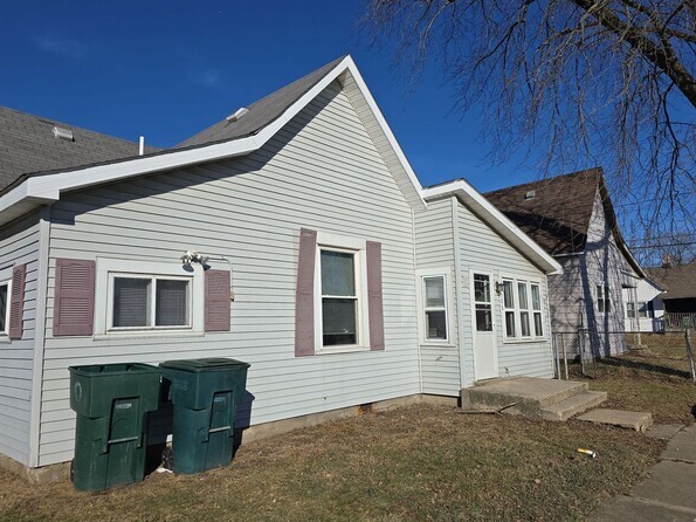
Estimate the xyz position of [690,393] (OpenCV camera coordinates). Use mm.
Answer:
(6892, 2671, 10110)

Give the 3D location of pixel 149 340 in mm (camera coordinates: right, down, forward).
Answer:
(-2312, 918, 5827)

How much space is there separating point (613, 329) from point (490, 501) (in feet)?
50.8

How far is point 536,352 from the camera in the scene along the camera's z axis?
1165cm

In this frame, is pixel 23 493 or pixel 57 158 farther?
pixel 57 158

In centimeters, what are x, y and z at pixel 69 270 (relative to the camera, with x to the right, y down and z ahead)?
(-296, 11, 532)

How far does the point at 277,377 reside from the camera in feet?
23.3

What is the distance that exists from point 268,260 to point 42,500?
3.84 metres

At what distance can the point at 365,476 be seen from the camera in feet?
16.9

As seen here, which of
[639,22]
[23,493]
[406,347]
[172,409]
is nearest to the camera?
[23,493]

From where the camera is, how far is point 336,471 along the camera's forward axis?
5.33m

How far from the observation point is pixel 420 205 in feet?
31.9

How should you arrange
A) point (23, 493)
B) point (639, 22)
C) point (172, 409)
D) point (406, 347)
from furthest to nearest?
point (406, 347) > point (639, 22) > point (172, 409) > point (23, 493)

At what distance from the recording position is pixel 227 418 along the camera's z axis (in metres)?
5.48

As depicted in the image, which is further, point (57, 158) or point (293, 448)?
point (57, 158)

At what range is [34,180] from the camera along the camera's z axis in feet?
16.0

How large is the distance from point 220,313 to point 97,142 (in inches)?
289

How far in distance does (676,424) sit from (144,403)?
7677 mm

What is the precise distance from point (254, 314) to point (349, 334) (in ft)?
6.60

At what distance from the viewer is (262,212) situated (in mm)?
7256

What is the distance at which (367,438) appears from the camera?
22.2 feet

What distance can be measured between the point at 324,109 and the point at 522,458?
6.10 meters

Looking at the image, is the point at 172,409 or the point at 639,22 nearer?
the point at 172,409
